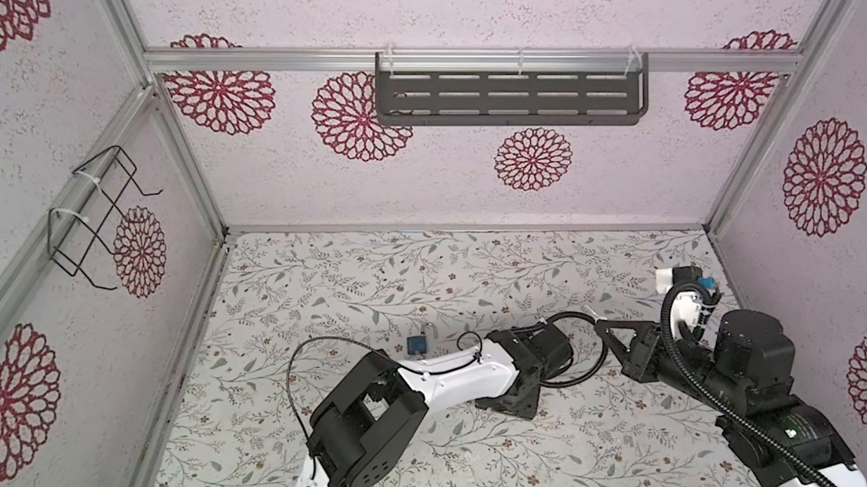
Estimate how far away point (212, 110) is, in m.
1.037
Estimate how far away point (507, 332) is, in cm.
72.7
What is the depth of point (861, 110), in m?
0.850
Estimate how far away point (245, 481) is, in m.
0.863
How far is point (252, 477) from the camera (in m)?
0.871
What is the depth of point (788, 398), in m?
0.542
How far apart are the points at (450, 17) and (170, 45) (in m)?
0.502
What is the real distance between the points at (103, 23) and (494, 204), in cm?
82.0
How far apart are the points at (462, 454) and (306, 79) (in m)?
0.746
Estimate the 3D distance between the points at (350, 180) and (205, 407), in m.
0.556
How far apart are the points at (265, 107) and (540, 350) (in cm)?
71.6
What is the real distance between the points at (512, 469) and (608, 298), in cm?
43.5
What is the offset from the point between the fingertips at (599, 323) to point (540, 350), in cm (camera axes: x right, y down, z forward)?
-6.9, 4.4, 5.9
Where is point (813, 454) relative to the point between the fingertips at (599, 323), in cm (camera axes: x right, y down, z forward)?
13.4, 10.3, -22.0
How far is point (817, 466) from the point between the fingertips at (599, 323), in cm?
28.6
